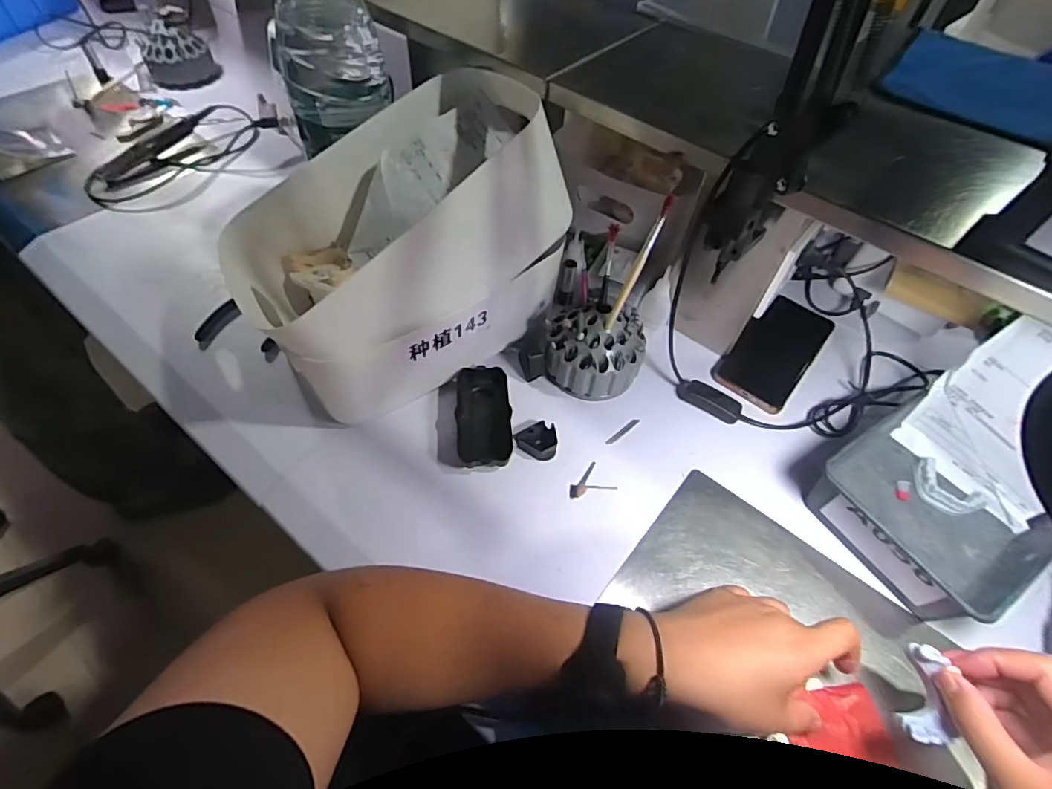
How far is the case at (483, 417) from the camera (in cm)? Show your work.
Edges: (481, 366), (485, 467)
True size ≈ 10.0 cm
Size in pixels = √((485 − 481)² + (467 − 366)²) = 101 px
Focal length ≈ 520 px
Distance = focal length × true size ÷ size in pixels = 520 × 10.0 ÷ 101 = 51.5 cm
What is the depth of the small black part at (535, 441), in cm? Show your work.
Edges: (513, 440), (557, 440)
True size ≈ 4.3 cm
Size in pixels = 557 − 513 = 44 px
Distance = focal length × true size ÷ size in pixels = 520 × 4.3 ÷ 44 = 50.8 cm
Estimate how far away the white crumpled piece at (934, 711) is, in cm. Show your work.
Edges: (922, 643), (930, 746)
True size ≈ 7.0 cm
Size in pixels = √((930 − 922)² + (746 − 643)²) = 103 px
Distance = focal length × true size ÷ size in pixels = 520 × 7.0 ÷ 103 = 35.3 cm
